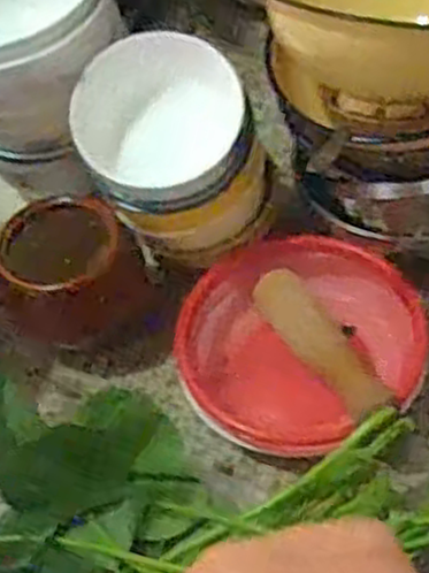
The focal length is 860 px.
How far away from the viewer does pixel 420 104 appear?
0.584 metres

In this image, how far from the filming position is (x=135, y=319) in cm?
67.1

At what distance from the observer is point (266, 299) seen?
0.641 metres

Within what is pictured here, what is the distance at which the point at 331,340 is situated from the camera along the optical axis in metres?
0.589

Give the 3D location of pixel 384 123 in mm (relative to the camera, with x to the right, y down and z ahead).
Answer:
(116, -109, 593)

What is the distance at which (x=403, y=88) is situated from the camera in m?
0.580

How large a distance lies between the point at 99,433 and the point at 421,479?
0.226 meters

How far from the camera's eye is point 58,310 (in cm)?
64.5

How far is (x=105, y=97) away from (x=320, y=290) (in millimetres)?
209

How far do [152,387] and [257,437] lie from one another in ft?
0.385

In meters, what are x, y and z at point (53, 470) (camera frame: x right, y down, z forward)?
(-0.099, 0.114, 0.538)

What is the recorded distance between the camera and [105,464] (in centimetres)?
54.8

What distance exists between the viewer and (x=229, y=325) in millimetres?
686

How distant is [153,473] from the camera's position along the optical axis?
22.19 inches

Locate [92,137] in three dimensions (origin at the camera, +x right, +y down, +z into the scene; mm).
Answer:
(-82, -101, 629)
